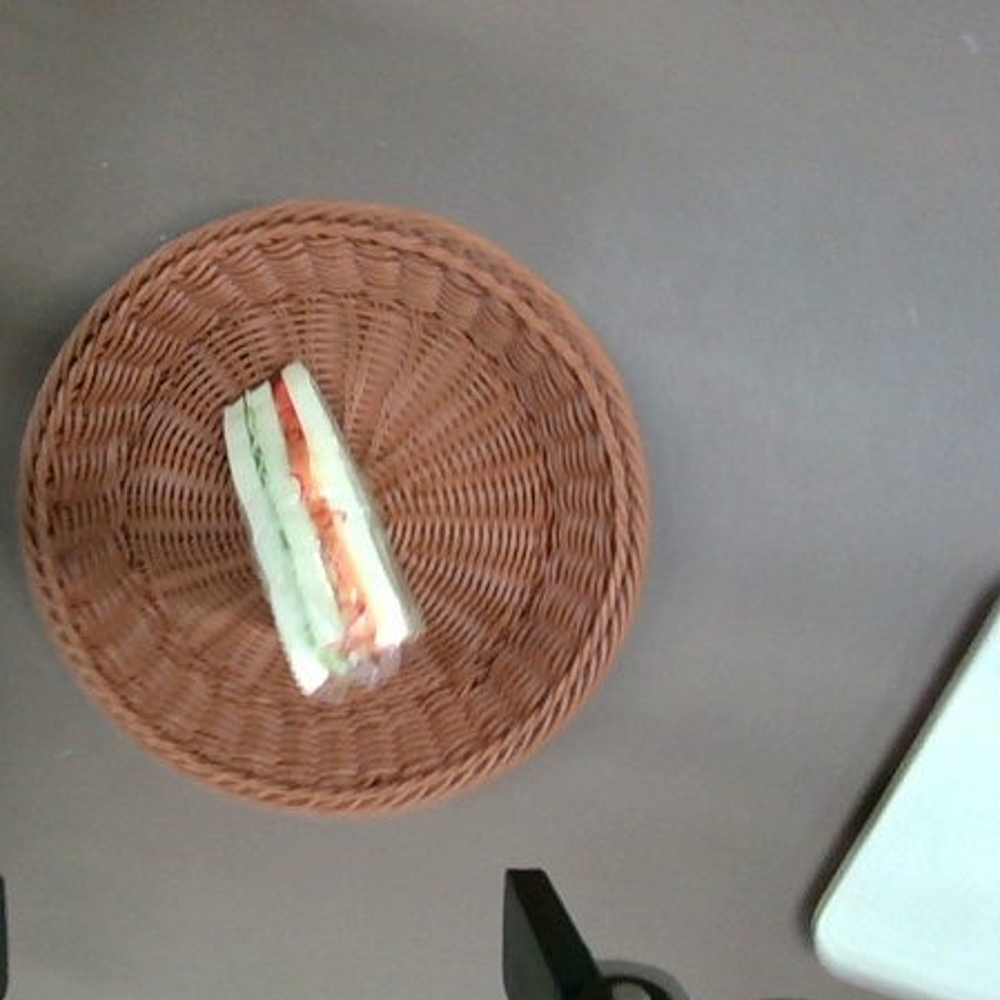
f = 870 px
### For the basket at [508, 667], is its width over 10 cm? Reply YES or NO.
YES

